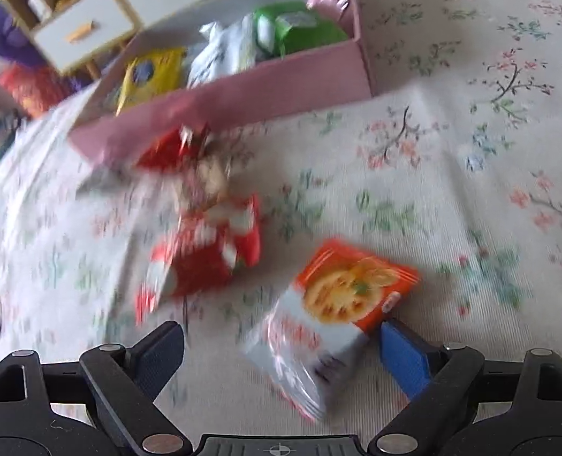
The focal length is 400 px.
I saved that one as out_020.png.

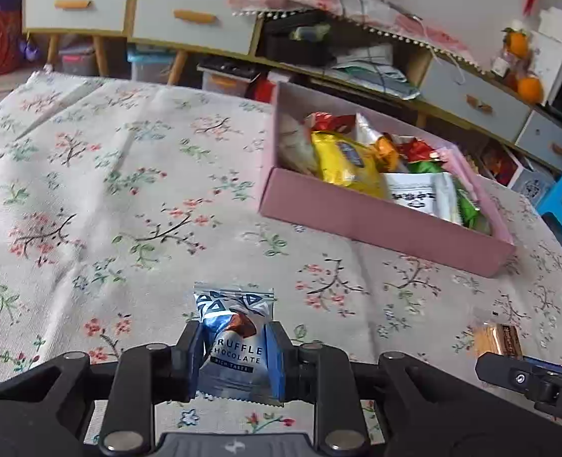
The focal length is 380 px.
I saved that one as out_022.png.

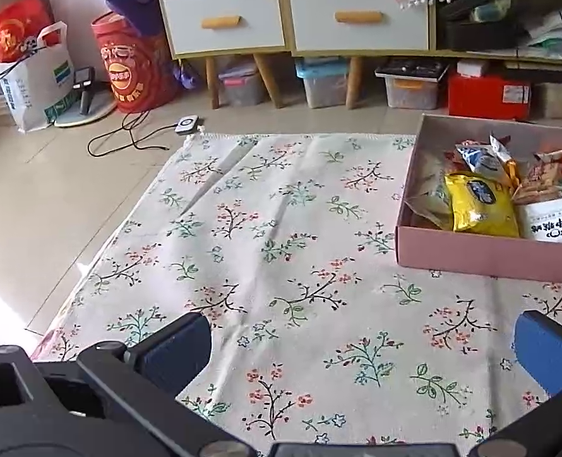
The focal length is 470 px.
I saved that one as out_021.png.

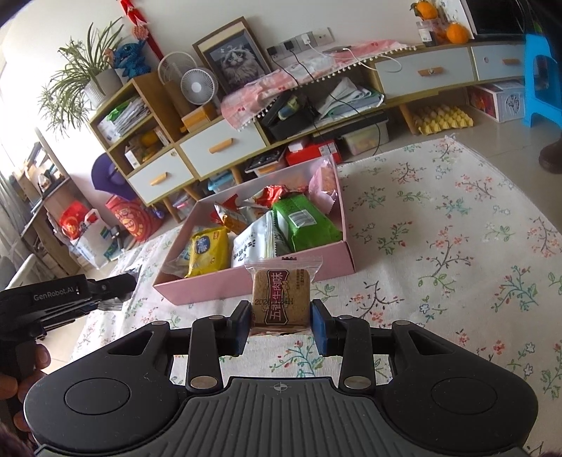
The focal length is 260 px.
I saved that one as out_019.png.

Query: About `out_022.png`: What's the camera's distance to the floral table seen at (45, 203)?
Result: about 9.3 inches
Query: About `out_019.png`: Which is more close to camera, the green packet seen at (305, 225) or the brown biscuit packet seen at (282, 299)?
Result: the brown biscuit packet
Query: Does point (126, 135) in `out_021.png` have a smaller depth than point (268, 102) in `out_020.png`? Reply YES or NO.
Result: NO
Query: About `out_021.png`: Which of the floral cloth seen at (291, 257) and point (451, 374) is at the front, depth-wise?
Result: point (451, 374)
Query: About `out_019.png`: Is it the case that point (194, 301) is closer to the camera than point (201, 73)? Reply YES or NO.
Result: YES
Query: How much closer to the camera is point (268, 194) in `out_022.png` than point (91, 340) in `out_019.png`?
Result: 3.5 inches
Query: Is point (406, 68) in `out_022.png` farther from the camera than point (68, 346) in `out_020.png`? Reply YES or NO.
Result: YES
